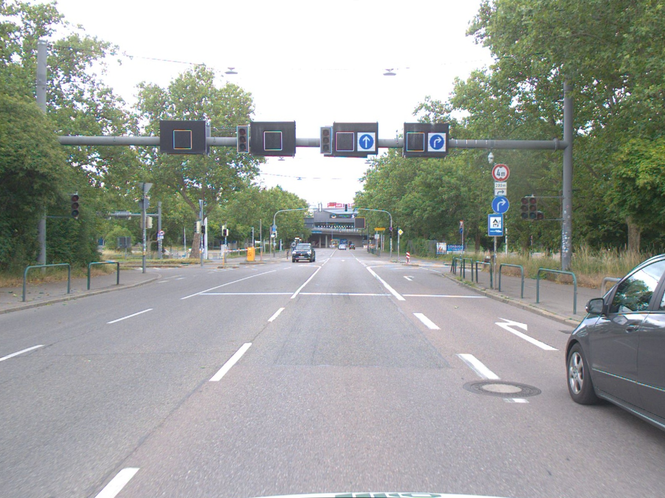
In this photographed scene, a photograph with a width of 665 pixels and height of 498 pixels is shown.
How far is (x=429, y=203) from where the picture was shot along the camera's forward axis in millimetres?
74139

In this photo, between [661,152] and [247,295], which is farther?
[247,295]

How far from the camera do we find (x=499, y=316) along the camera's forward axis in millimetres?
15192

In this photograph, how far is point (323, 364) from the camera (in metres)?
8.74

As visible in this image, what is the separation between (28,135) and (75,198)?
4.28 m

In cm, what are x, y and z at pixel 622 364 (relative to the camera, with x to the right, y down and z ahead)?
(257, 98, 587)

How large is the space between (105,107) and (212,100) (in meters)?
24.4

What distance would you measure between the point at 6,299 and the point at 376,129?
1454cm

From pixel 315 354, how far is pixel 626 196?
14.3 m

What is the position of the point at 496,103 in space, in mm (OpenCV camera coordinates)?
(8183, -6932, 33309)

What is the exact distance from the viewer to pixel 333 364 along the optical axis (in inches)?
336

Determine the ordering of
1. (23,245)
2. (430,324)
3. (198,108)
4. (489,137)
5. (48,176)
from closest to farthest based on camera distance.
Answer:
(430,324) < (48,176) < (23,245) < (489,137) < (198,108)

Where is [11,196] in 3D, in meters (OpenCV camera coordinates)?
(-11.13, -1.76, 23.64)

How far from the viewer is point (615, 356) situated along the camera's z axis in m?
5.94

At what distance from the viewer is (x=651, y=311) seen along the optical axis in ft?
18.3

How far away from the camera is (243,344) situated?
1043 centimetres

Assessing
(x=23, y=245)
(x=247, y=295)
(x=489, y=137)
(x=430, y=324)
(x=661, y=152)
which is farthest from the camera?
(x=489, y=137)

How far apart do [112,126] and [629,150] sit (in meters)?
24.4

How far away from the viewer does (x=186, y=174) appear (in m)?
59.0

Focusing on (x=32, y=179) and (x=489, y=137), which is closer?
(x=32, y=179)

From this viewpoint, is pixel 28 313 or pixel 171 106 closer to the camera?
pixel 28 313

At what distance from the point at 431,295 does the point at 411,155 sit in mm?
7865

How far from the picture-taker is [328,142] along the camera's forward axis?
2660cm
